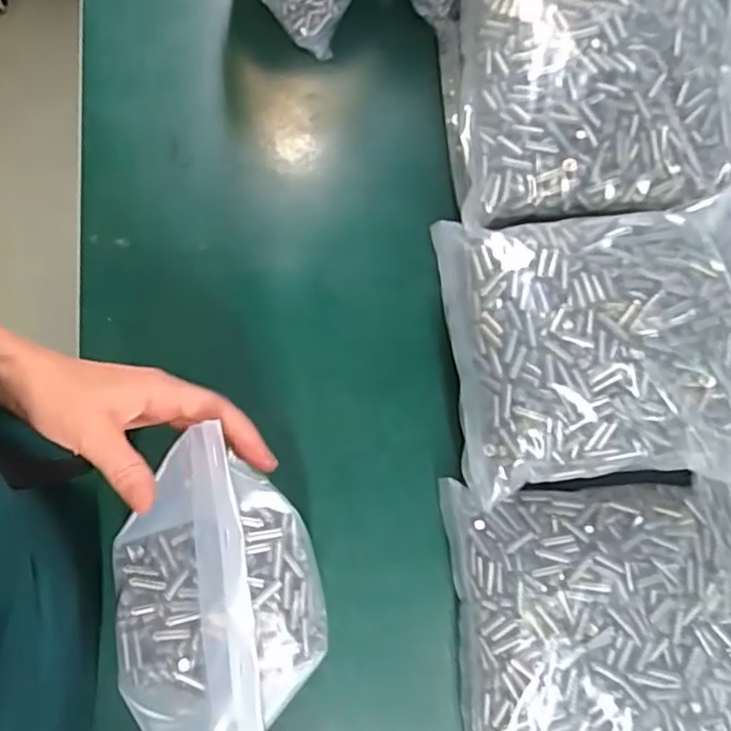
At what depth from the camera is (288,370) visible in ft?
1.606

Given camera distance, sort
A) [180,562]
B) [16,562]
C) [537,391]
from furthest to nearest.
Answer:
[537,391]
[180,562]
[16,562]

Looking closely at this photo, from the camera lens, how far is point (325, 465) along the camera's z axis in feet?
1.559

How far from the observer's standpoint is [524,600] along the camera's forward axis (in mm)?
425

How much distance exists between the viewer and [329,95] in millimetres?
533

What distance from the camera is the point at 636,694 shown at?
42.4 cm

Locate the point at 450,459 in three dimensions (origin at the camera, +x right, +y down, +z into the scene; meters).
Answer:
(0.058, 0.066, 0.469)

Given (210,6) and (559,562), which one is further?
(210,6)

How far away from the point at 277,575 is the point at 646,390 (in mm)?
239

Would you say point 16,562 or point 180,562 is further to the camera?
point 180,562

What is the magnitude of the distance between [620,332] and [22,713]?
0.369 metres

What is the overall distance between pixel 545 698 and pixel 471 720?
5.1cm

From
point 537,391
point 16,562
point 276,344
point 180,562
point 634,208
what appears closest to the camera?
point 16,562

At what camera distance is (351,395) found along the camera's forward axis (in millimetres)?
487

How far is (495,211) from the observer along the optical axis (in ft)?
1.468

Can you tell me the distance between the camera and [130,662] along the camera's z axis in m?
0.352

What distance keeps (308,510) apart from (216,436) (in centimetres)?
14.5

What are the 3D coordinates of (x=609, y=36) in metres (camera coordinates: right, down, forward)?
(0.153, -0.209, 0.440)

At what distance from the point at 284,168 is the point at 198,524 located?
0.289 meters

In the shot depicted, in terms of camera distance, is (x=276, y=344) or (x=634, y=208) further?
(x=276, y=344)

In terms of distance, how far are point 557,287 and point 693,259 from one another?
92 millimetres

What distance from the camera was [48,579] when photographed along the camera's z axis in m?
0.326

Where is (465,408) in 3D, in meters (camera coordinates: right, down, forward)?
(0.064, 0.028, 0.442)
